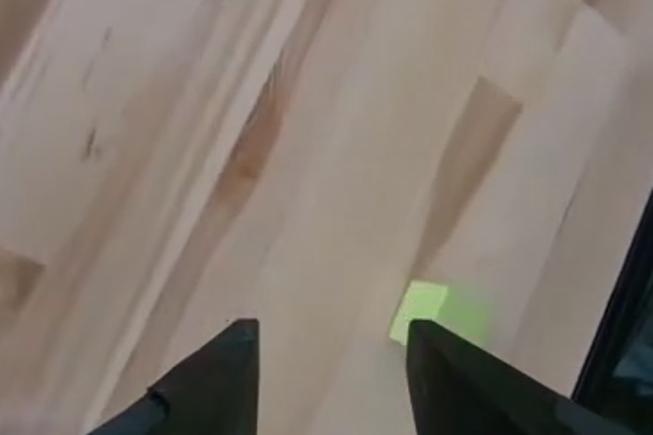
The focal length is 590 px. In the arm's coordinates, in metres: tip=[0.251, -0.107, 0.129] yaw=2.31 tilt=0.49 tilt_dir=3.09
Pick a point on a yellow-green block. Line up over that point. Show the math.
Yellow-green block: pixel (436, 302)
Spot straight below the gripper: (195, 291)
Error right in the image ≈ 0.106 m
Error up in the image ≈ -0.007 m
Image right, in the arm's axes = (cos(yaw), sin(yaw)) = (cos(2.31), sin(2.31)) = (-0.674, 0.739)
Image up, in the arm's axes = (-sin(yaw), cos(yaw)) = (-0.739, -0.674)
Move = error right × image right + error up × image up = 0.106 × (-0.674, 0.739) + (-0.007) × (-0.739, -0.674) = (-0.066, 0.083) m
Goal = tip + move = (0.251, -0.107) + (-0.066, 0.083) = (0.185, -0.024) m
Distance to move = √((-0.066)² + 0.083²) = 0.106 m
Lined up before moving (within 0.02 m)? 0.106 ≥ 0.02, so no
